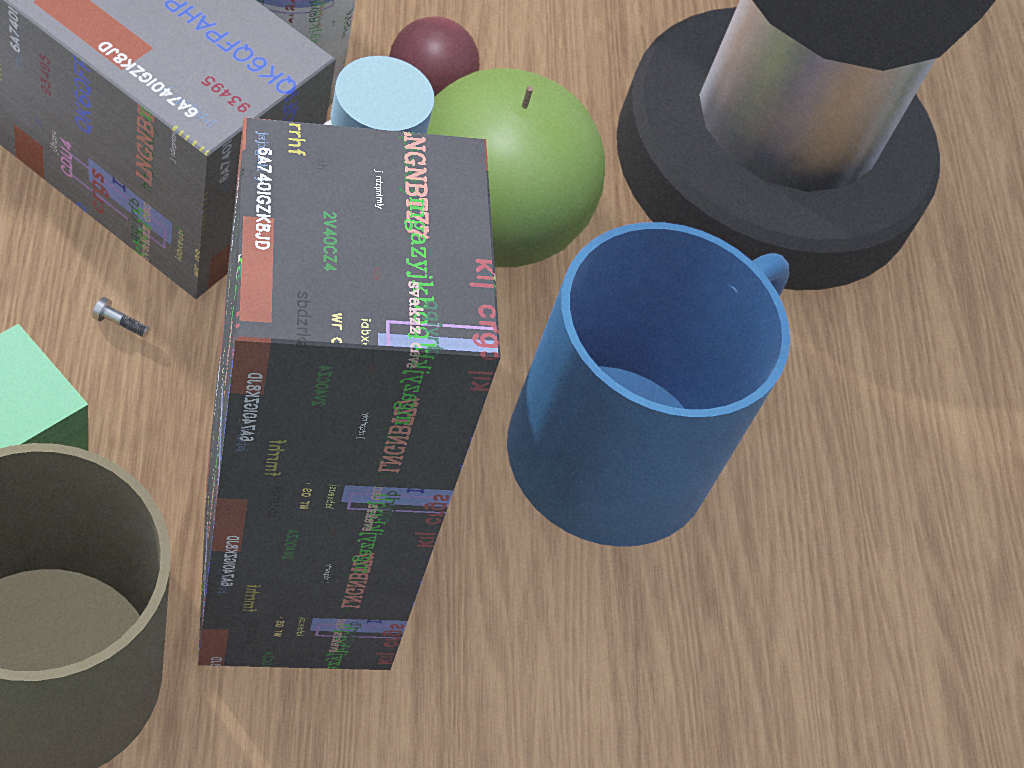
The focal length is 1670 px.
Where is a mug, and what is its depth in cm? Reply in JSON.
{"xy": [663, 349], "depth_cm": 66.3}
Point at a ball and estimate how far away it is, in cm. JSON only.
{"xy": [437, 50], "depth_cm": 71.1}
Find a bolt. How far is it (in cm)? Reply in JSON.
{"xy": [118, 317], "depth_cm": 64.2}
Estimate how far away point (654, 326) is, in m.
0.654
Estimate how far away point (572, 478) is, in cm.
61.2
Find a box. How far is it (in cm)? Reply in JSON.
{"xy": [342, 387], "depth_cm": 43.5}
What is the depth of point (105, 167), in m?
0.641
